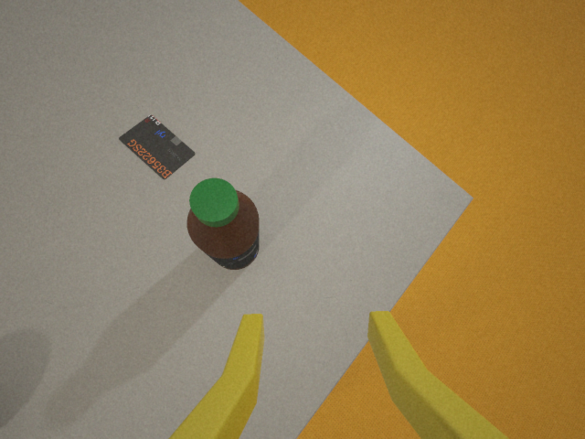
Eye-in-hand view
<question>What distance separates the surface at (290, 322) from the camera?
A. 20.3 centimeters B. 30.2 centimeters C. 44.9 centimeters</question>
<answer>B</answer>
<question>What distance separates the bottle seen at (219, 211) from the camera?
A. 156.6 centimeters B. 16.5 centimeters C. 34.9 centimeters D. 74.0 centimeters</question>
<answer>B</answer>
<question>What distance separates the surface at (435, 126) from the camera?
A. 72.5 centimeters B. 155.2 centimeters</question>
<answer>B</answer>
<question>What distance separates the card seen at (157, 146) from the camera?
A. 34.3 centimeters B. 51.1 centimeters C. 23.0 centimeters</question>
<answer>A</answer>
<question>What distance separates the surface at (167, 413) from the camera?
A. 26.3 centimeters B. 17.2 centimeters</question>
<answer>A</answer>
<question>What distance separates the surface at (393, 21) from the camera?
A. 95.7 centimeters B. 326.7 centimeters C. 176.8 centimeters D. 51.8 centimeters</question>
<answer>C</answer>
